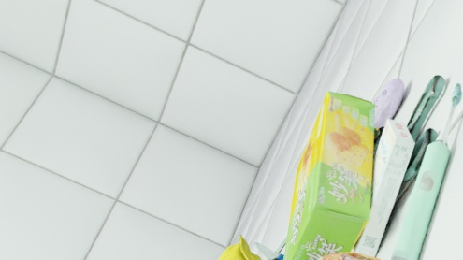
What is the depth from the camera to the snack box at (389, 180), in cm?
103.9
